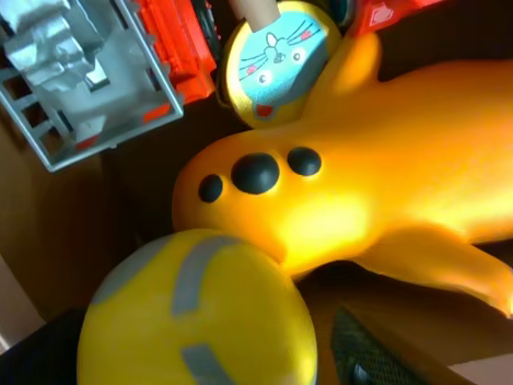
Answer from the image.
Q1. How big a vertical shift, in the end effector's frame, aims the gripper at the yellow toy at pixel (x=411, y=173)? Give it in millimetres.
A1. Approximately 33 millimeters up.

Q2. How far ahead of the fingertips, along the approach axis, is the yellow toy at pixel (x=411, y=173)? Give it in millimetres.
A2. I'd say 25 millimeters.

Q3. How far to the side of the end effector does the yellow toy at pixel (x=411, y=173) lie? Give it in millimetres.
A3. I'd say 58 millimeters to the right.

